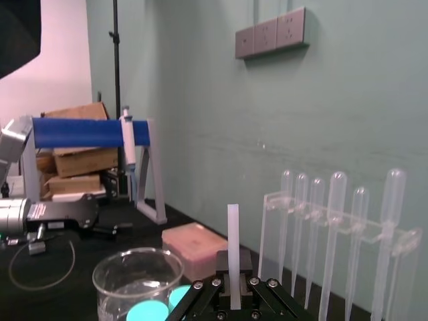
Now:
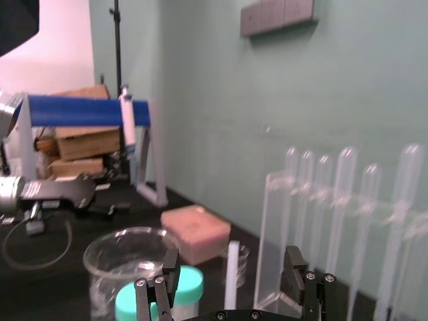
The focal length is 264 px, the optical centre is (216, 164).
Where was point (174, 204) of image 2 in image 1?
[173, 221]
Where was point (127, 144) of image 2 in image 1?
[127, 163]
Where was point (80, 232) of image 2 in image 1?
[82, 251]
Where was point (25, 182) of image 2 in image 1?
[31, 204]
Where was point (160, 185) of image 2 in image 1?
[159, 202]
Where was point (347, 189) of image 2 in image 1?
[339, 209]
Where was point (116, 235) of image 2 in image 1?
[121, 255]
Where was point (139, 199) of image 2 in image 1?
[139, 217]
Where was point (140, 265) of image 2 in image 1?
[144, 285]
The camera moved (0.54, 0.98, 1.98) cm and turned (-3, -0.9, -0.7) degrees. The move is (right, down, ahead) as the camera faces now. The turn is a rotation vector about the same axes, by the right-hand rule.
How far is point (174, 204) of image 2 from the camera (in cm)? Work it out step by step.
In image 1: (173, 221)
Lens distortion: small
Without the rotation = (173, 221) rotated by (3, 0.9, 0.7) degrees = (177, 206)
Shift in x = 177 − 174 = 3 px, too small to triangulate
Estimated depth ≈ 69.8 cm
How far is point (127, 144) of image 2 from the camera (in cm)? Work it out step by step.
In image 1: (127, 163)
Lens distortion: small
Without the rotation = (127, 163) rotated by (3, 0.9, 0.7) degrees = (132, 148)
Shift in x = 132 − 127 = 5 px, too small to triangulate
Estimated depth ≈ 62.6 cm
